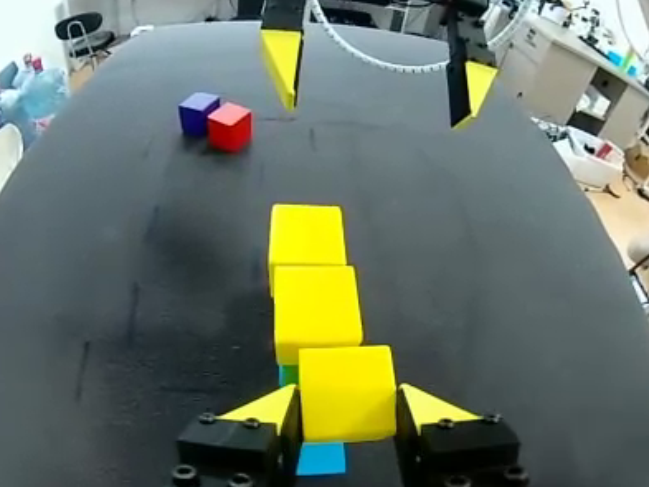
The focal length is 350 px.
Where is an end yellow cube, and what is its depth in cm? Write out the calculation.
Location: (304, 230)
Endpoints: (270, 249), (344, 249)
Apparent size = 344 − 270 = 74 px
Real size ≈ 3.0 cm
Distance = focal length × real size / apparent size = 350 × 3.0 / 74 = 14.2 cm
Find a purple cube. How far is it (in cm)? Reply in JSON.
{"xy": [194, 111], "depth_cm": 28.3}
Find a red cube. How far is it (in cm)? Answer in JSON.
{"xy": [227, 122], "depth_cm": 27.5}
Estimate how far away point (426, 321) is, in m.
0.229
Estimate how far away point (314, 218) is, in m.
0.148
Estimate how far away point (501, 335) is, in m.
0.231
